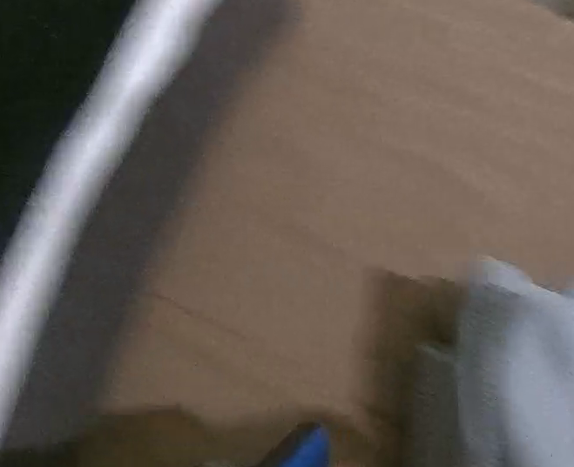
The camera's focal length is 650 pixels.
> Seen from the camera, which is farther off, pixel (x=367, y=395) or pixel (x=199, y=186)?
pixel (x=199, y=186)
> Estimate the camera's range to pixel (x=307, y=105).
around 345 millimetres
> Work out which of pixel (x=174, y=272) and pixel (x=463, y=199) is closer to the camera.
pixel (x=174, y=272)
